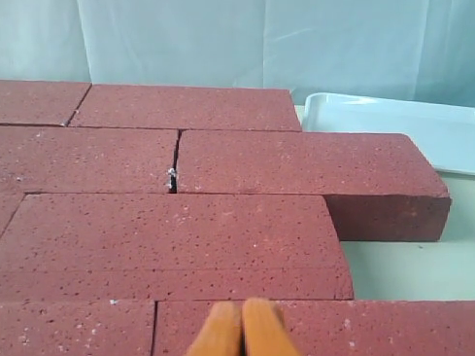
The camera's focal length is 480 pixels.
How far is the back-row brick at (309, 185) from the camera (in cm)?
40.7
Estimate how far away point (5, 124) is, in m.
0.48
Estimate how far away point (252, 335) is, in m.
0.10
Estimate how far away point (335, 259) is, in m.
0.33
